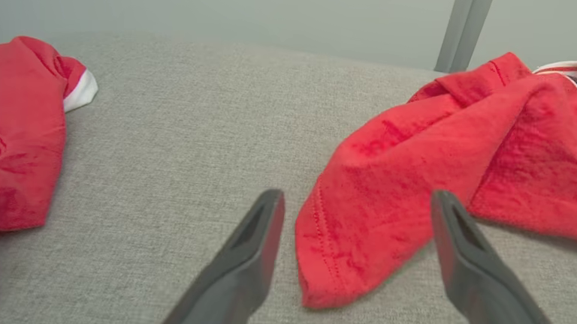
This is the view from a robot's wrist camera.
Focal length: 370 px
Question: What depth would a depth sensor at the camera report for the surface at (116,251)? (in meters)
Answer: 0.194

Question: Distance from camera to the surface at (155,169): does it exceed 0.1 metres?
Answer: yes

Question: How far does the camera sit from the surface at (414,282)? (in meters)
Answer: 0.179

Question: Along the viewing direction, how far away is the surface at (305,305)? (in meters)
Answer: 0.168

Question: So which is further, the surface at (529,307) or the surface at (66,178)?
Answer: surface at (66,178)

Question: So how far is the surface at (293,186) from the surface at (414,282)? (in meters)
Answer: 0.093

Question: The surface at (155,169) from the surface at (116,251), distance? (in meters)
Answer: 0.063

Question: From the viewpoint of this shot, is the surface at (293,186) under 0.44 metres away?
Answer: yes

